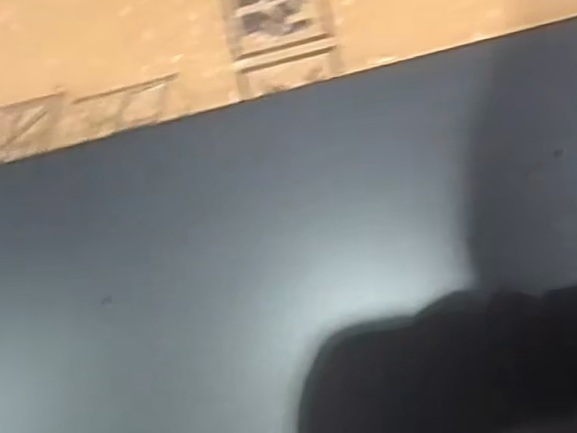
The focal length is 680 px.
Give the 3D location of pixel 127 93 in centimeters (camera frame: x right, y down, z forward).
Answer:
(-10.6, -8.2, 45.5)

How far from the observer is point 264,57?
42.4cm

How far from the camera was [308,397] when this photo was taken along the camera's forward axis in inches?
16.21

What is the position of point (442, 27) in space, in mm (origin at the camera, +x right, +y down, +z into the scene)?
(96, -117, 405)

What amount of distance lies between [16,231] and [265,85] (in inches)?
27.37

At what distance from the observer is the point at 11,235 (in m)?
1.013

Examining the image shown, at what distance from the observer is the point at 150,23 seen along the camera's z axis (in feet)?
1.449

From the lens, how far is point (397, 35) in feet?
1.341

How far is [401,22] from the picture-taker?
40.7 cm

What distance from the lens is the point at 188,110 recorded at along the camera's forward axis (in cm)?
44.0

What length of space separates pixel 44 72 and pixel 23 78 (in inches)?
0.61

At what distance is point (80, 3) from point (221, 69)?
0.349 feet

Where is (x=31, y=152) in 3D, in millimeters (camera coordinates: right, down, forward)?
(-168, -43, 460)

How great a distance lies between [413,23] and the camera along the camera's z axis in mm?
406

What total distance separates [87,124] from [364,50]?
188 millimetres

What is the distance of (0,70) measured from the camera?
1.527 feet
